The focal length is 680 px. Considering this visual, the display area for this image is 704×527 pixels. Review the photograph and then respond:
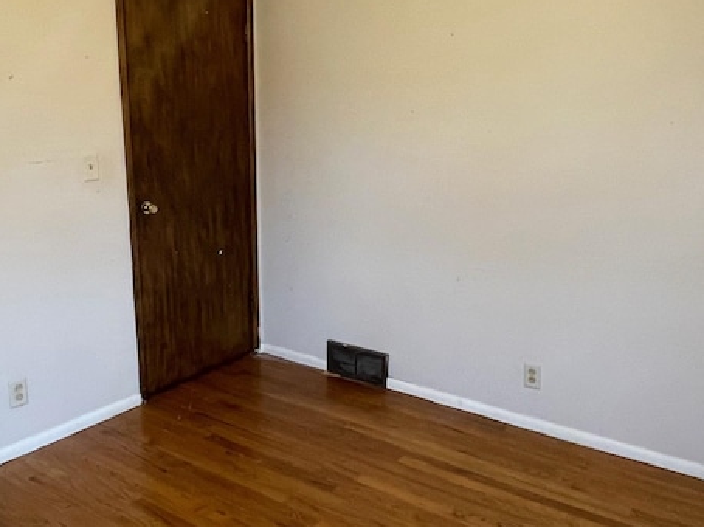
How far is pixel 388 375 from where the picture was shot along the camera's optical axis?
3.49 meters

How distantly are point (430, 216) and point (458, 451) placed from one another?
1061 mm

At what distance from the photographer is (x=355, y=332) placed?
3570 mm

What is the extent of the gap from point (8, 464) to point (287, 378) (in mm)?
1376

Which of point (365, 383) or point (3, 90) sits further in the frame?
point (365, 383)

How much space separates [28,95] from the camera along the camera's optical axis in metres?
2.65

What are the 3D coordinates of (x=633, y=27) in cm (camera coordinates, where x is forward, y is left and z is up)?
(252, -104, 88)

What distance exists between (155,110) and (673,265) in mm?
2321

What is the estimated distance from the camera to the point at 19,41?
8.48 ft

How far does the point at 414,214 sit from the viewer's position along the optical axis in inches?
127

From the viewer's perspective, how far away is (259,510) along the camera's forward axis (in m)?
2.44

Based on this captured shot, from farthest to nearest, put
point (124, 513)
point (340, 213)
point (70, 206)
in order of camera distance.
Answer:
point (340, 213), point (70, 206), point (124, 513)

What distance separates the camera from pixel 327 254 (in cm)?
359

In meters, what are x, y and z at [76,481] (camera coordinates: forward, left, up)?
(2.62, 1.06, -0.84)

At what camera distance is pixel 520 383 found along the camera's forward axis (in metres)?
3.06

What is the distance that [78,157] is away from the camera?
2.86 metres

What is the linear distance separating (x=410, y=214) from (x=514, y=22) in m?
0.96

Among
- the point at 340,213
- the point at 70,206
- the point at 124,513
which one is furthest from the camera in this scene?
the point at 340,213

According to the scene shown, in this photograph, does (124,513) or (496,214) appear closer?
(124,513)

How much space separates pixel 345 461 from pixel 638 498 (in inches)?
44.0

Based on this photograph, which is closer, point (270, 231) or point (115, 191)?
point (115, 191)

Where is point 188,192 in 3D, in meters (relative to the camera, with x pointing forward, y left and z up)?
(3.38, 0.82, 0.35)

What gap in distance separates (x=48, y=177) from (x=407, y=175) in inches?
61.7
